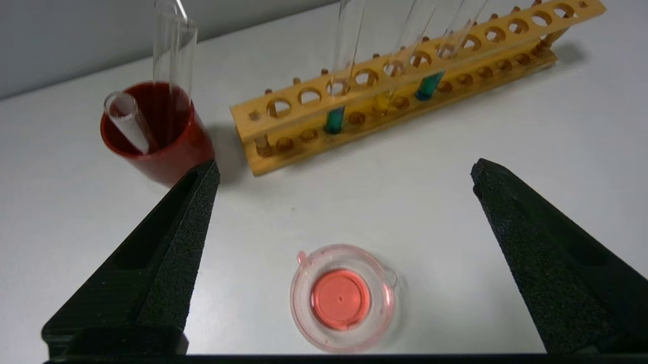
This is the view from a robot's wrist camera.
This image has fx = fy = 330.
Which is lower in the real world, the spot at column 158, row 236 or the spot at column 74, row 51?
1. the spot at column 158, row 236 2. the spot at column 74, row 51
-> 2
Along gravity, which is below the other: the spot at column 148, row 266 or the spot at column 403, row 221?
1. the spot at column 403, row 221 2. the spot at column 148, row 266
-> 1
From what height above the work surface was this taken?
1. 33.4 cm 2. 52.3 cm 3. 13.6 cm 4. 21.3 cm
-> 1
